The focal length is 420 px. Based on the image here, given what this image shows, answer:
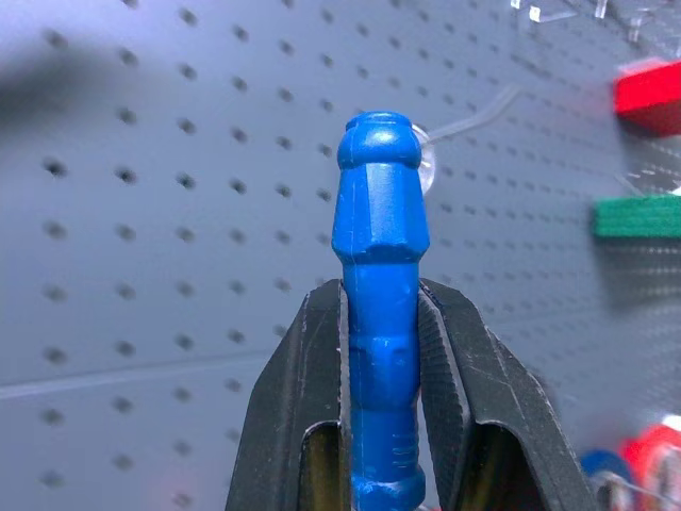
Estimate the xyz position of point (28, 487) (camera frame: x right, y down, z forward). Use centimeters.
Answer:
(-12.2, 9.0, 16.3)

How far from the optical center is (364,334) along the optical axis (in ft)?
0.301

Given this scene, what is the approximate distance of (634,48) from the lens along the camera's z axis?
0.397m

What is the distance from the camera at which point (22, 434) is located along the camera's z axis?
0.531 ft

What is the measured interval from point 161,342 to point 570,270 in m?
0.332

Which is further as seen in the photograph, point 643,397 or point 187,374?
point 643,397

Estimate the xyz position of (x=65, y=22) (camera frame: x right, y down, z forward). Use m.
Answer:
(-0.105, -0.090, 0.159)

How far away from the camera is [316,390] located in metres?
0.065

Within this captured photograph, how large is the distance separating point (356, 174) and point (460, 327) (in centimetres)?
4.1

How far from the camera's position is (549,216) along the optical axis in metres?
0.341

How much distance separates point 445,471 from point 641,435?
1.651 feet

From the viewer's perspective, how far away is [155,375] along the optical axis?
18.6cm

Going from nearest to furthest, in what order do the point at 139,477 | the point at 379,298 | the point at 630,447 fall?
the point at 379,298 → the point at 139,477 → the point at 630,447

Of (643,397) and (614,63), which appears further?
(643,397)

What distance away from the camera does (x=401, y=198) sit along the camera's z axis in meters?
0.093

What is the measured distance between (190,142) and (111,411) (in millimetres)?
122

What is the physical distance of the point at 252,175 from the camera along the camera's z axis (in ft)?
0.663

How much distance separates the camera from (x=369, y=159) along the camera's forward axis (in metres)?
0.094

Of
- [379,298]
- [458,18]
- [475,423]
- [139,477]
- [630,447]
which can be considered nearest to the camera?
[475,423]

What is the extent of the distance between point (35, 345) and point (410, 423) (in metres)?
0.151

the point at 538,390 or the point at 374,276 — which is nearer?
the point at 538,390

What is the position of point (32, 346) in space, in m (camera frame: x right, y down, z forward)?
(-0.120, 0.034, 0.162)

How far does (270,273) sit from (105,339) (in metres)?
0.078
